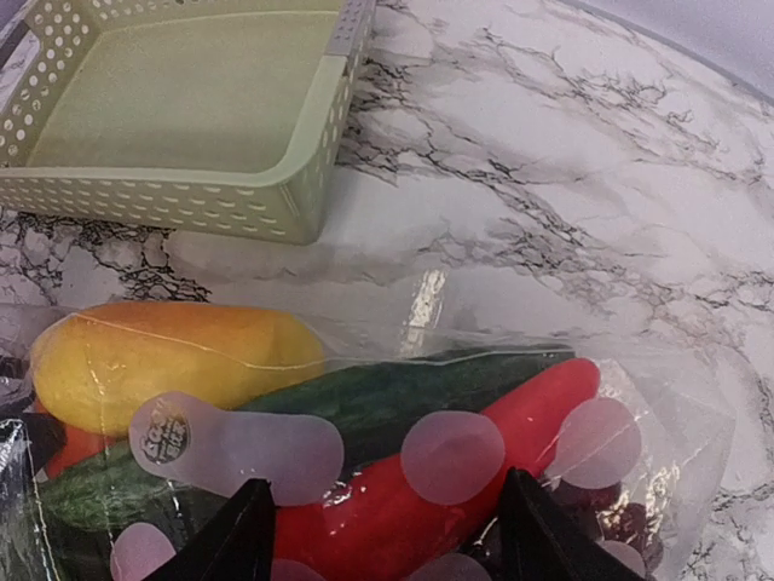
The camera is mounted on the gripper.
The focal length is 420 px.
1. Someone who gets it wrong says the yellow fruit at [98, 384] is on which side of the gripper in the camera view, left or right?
right
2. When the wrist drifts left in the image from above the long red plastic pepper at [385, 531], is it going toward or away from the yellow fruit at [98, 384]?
toward
